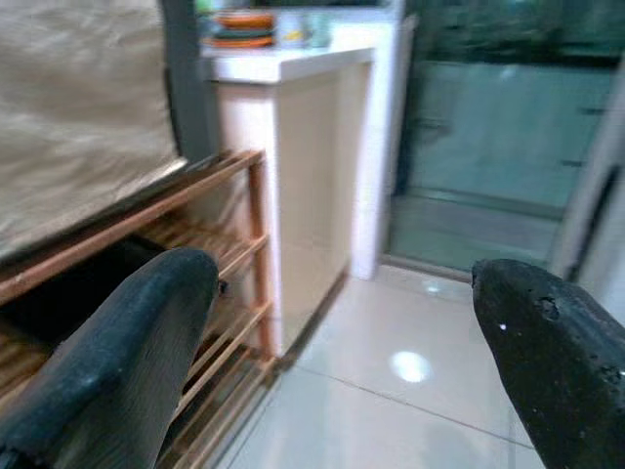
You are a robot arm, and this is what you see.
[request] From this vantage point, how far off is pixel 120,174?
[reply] Estimated at 0.509 meters.
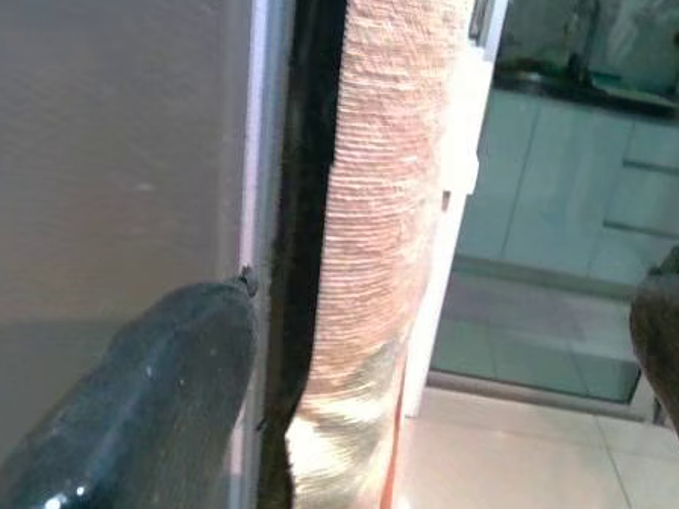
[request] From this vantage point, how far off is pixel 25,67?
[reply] Estimated at 0.142 meters.
